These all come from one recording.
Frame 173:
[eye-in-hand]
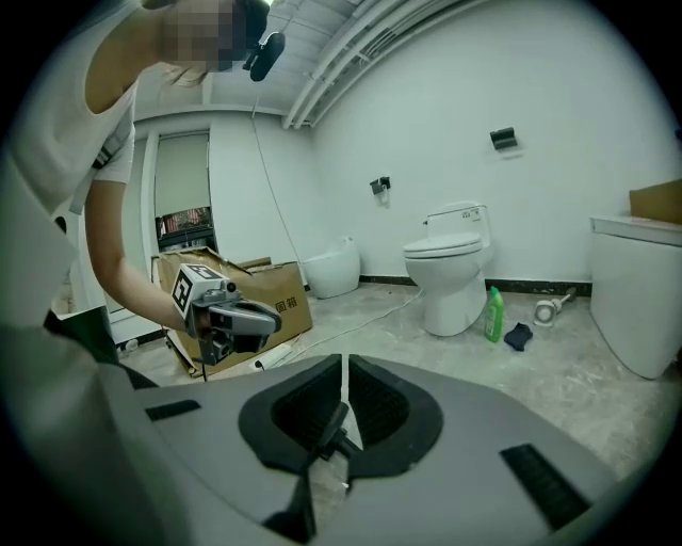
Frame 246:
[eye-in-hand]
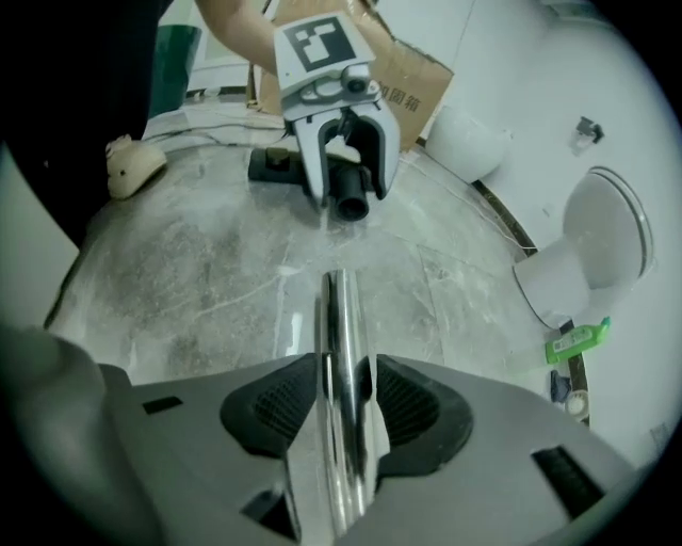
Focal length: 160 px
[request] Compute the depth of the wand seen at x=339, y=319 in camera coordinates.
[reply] Roughly 0.4 feet
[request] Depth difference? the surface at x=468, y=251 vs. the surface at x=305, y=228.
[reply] Roughly 0.4 feet
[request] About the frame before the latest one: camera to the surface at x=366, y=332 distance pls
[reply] Roughly 2.9 feet
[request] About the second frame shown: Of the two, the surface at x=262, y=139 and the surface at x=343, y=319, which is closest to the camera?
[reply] The surface at x=343, y=319
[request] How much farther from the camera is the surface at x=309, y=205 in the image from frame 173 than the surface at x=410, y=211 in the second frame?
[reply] 6.2 feet
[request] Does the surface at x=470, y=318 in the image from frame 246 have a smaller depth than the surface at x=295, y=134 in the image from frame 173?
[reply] Yes
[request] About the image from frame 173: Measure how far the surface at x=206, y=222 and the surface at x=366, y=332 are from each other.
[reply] Roughly 7.2 feet
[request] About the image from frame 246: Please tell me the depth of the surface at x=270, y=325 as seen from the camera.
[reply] Roughly 0.4 feet
